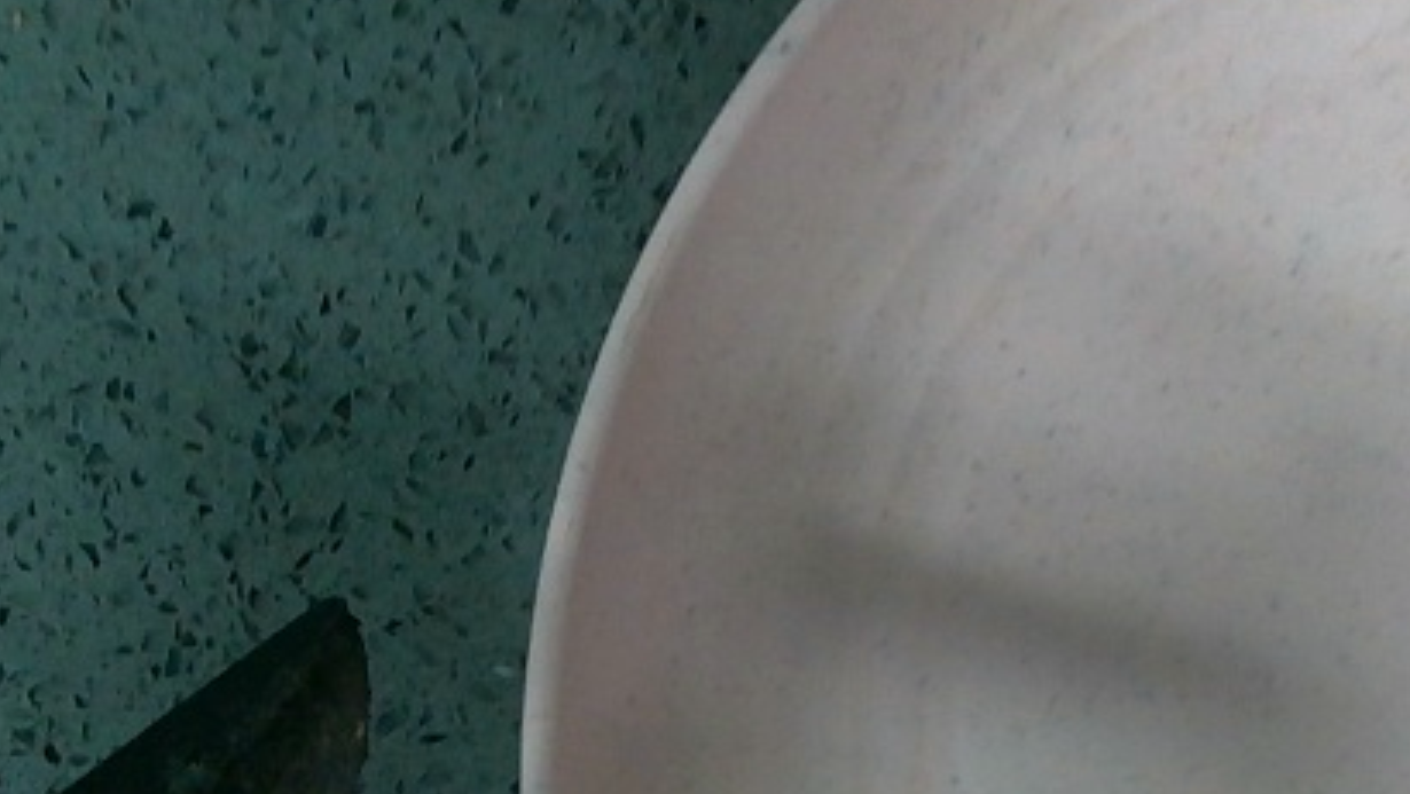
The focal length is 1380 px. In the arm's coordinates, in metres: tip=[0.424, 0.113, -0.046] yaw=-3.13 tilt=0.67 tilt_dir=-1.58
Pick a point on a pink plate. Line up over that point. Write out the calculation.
Pink plate: pixel (1253, 355)
Where the gripper would land: (888, 644)
Offset right in the picture ≈ 0.037 m
Offset up in the picture ≈ 0.031 m
Picture right, in the arm's axes = (cos(yaw), sin(yaw)) = (cos(-3.13), sin(-3.13)) = (-1.000, -0.012)
Picture up, in the arm's axes = (-sin(yaw), cos(yaw)) = (0.012, -1.000)
Move = offset right × picture right + offset up × picture up = 0.037 × (-1.000, -0.012) + 0.031 × (0.012, -1.000) = (-0.037, -0.031) m
Goal = tip + move = (0.424, 0.113) + (-0.037, -0.031) = (0.387, 0.082) m
Distance to move = √((-0.037)² + (-0.031)²) = 0.048 m
Lined up to begin with (within 0.02 m)? 0.048 ≥ 0.02, so no
